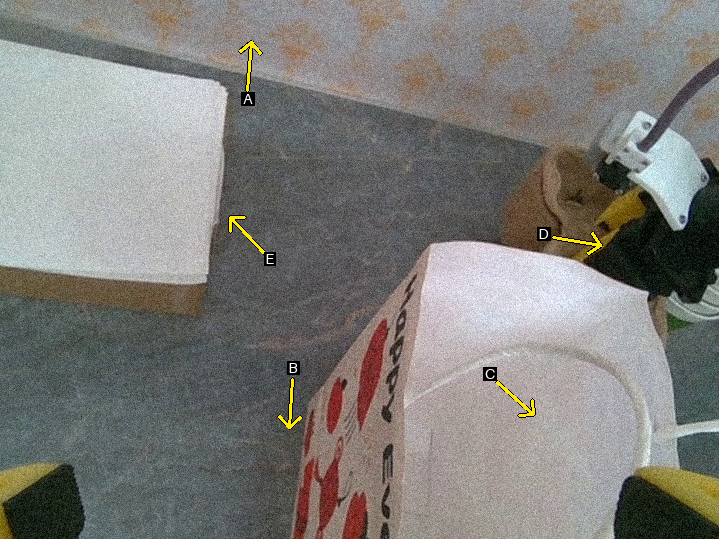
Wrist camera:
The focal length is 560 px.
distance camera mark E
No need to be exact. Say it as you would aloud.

Fifty-two centimetres.

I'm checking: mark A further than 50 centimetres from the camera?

Yes.

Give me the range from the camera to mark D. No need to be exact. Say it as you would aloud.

Forty-three centimetres.

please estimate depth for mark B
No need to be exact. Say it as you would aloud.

Forty-four centimetres.

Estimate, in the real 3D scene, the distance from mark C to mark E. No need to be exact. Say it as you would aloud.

Thirty-three centimetres.

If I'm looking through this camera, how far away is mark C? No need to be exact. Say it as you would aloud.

Thirty-three centimetres.

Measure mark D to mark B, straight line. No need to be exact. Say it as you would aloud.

Twenty-eight centimetres.

